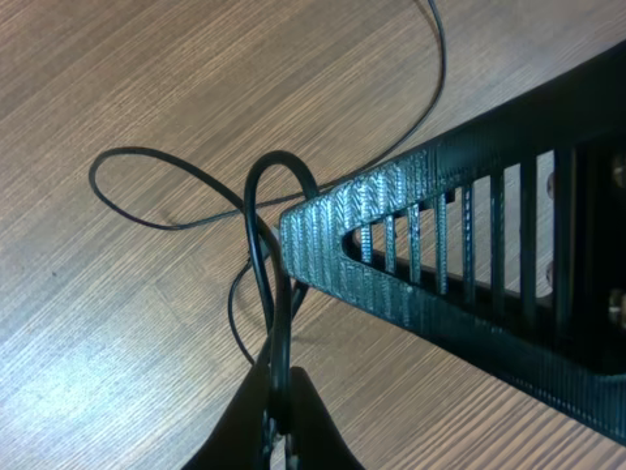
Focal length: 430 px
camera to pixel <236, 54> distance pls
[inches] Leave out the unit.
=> 13.7
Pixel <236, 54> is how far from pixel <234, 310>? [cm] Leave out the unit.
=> 21.1
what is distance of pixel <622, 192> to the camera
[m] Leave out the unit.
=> 0.069
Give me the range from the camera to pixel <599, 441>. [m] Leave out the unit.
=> 0.351
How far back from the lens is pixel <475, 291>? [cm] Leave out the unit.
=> 9.0
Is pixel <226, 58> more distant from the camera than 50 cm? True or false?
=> False
